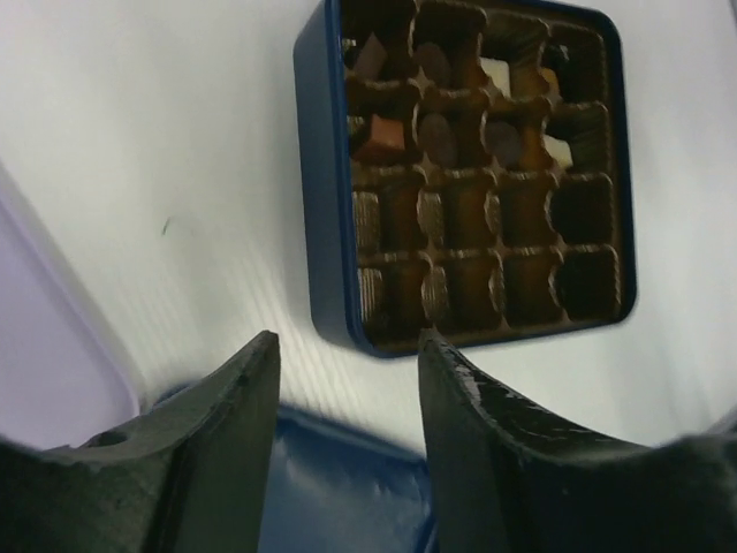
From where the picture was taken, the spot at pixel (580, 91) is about 31.1 centimeters away.
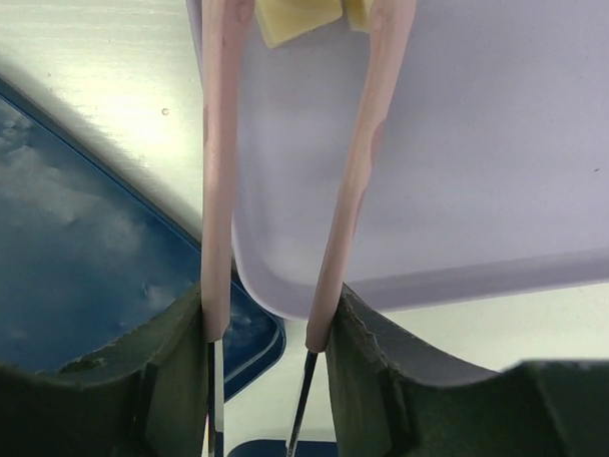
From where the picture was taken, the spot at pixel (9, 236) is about 16.7 centimeters away.
